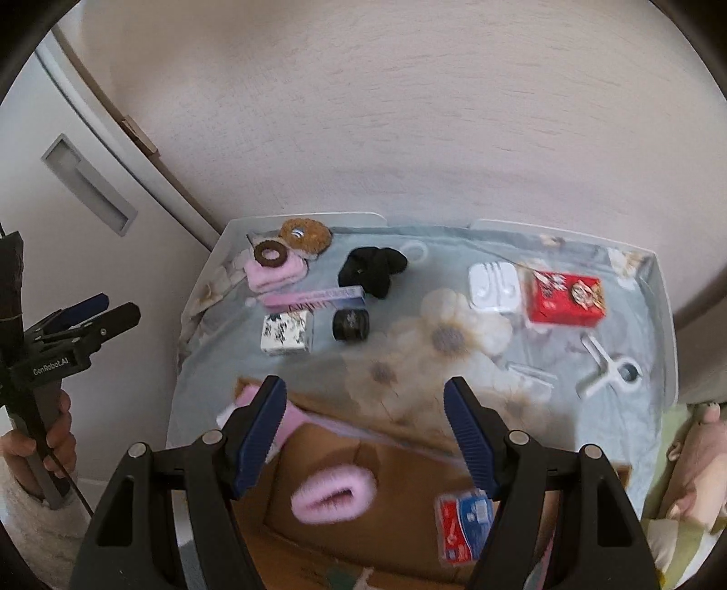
Q1. Could you estimate how far the red carton at (x=565, y=297) is from the camera? Answer in a sentence.
A1. The red carton at (x=565, y=297) has a depth from the camera of 22.8 centimetres.

Q2. Does the pink scrunchie at (x=334, y=494) or the surface at (x=471, y=292) sit farther from the camera? Answer in a sentence.
A2. When the pink scrunchie at (x=334, y=494) and the surface at (x=471, y=292) are compared by camera distance, the farther is the surface at (x=471, y=292).

Q3. Check whether the distance from the camera to the patterned box at (x=287, y=332) is below 60 centimetres. Answer yes or no.
A3. yes

Q4. Which is at less depth: the black jar at (x=349, y=324) or the surface at (x=466, y=507)? Answer in a sentence.
A4. Between the black jar at (x=349, y=324) and the surface at (x=466, y=507), the one more in the foreground is the surface at (x=466, y=507).

